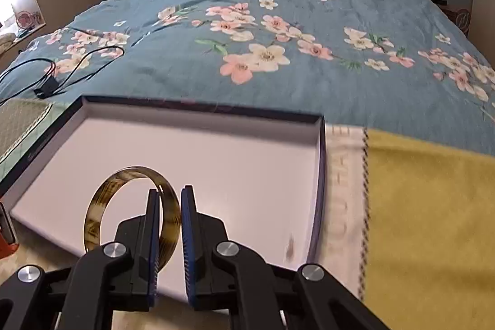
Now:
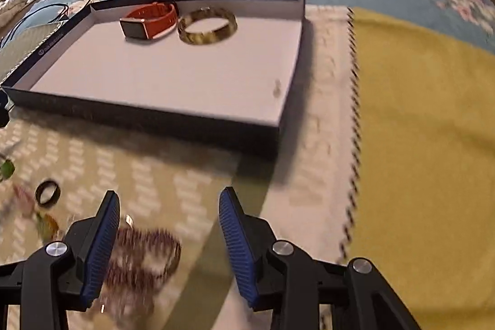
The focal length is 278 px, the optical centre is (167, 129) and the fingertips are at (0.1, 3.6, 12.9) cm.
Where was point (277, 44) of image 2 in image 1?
[291, 183]
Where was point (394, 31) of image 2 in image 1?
[408, 158]
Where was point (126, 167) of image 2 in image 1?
[140, 329]
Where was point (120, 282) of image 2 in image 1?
out of view
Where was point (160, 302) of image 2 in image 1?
out of view
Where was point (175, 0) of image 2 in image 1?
[178, 108]
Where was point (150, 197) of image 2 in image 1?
out of view
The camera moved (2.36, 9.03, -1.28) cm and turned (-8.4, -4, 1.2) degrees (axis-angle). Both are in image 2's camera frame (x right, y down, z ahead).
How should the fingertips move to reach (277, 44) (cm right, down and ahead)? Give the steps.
Same point in image 1: (291, 183)
Lens distortion: too large to triangulate
Depth by eye ≈ 23.0 cm
Right of the camera ≈ 10.0 cm
Down from the camera ≈ -7.7 cm
Offset = (right, down, depth) - fingertips = (10.0, -7.7, 23.0) - (0.1, 3.6, 12.9) = (9.9, -11.3, 10.1) cm
Between the fingers? no
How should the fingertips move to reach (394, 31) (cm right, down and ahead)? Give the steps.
Same point in image 1: (408, 158)
Lens distortion: too large to triangulate
Depth by eye ≈ 18.7 cm
Right of the camera ≈ 21.8 cm
Down from the camera ≈ -9.4 cm
Offset = (right, down, depth) - fingertips = (21.8, -9.4, 18.7) - (0.1, 3.6, 12.9) = (21.7, -13.0, 5.8) cm
Between the fingers? no
